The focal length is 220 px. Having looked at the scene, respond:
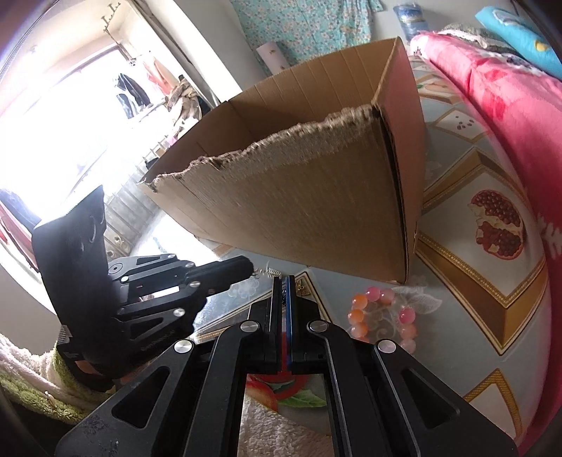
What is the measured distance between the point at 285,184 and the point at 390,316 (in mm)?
99

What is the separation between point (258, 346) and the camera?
0.243ft

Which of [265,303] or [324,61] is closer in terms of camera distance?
[265,303]

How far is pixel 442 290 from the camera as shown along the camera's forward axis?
0.105m

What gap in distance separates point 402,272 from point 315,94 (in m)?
0.257

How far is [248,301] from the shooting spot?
178mm

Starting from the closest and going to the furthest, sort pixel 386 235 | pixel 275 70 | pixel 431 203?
pixel 386 235
pixel 431 203
pixel 275 70

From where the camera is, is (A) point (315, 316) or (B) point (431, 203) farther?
(B) point (431, 203)

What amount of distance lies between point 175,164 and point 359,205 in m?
0.293

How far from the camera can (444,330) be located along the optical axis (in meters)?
0.091

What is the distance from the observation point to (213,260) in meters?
0.240

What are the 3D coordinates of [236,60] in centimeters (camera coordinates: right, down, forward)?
(-46.3, -157.2, 148.8)

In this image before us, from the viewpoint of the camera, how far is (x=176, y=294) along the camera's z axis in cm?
13.3

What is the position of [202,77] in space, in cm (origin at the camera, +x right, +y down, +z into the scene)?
(-79.2, -143.4, 151.9)

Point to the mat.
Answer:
[491,267]

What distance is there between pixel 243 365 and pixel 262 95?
348 millimetres

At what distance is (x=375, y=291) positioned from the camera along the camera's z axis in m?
0.127

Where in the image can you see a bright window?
(59, 116)

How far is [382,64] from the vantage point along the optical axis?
0.172 m
